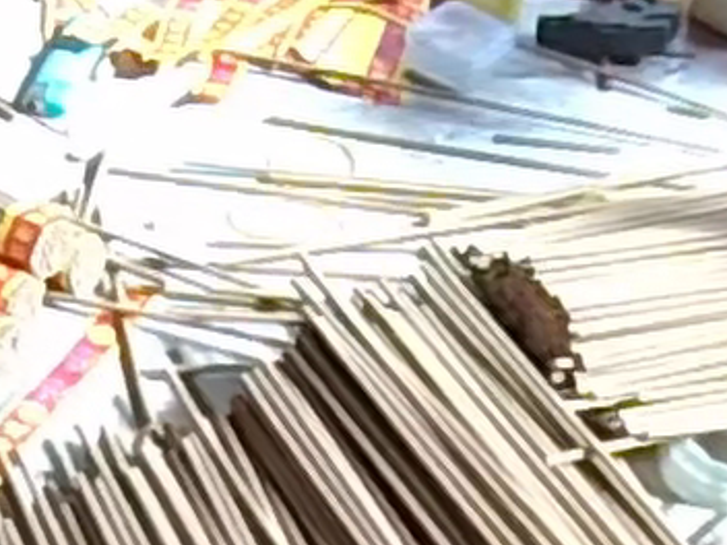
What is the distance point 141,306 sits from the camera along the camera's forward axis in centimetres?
60.3

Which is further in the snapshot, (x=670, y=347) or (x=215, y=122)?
(x=215, y=122)

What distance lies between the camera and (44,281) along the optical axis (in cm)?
58.8

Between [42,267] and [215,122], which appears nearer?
[42,267]

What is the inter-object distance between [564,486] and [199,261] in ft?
0.644

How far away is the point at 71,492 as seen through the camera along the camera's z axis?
0.523 m

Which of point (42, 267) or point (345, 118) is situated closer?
point (42, 267)

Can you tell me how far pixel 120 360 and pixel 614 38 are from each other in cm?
33.1

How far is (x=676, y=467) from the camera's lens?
1.821 feet

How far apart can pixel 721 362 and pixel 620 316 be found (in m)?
0.041

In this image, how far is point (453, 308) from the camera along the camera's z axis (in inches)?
22.94

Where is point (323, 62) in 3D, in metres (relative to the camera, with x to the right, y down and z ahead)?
(-0.021, -0.106, 0.738)

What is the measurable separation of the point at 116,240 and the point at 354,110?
15.1 cm

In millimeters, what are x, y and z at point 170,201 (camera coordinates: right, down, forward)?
(-87, -32, 653)

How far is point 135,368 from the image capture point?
57.5 centimetres

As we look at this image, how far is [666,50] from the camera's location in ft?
2.530

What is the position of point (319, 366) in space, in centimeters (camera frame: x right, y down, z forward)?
(-1.6, 3.4, 53.3)

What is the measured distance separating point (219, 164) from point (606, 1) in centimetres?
24.8

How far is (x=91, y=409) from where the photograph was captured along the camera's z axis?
557 mm

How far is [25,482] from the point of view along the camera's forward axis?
0.526 meters

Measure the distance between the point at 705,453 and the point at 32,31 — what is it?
0.404m
